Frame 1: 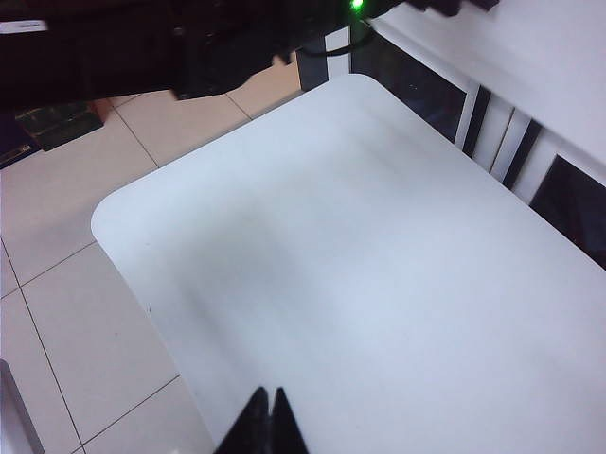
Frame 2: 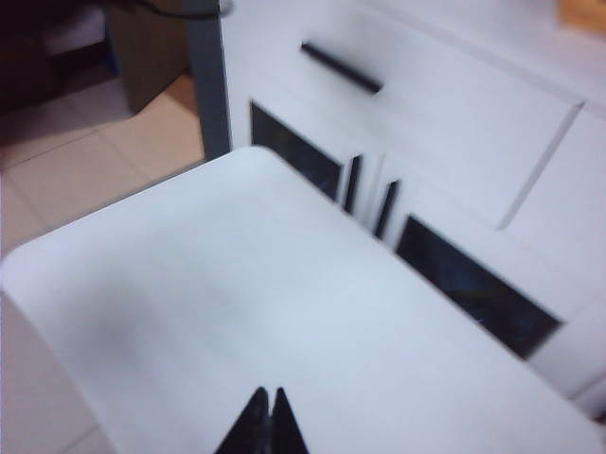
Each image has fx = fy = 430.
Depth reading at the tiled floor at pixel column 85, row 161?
183.7 cm
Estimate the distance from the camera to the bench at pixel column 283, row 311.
58.9 cm
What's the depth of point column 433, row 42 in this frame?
49.1 cm
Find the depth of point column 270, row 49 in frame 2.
71.8 cm
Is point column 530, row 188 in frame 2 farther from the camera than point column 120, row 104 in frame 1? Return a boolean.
false
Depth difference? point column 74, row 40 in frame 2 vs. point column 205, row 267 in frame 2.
155.6 cm
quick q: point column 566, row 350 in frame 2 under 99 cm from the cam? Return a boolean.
true
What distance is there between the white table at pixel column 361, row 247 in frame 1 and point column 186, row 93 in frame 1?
27.9 cm
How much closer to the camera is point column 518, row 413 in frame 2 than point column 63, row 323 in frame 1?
79.1 cm
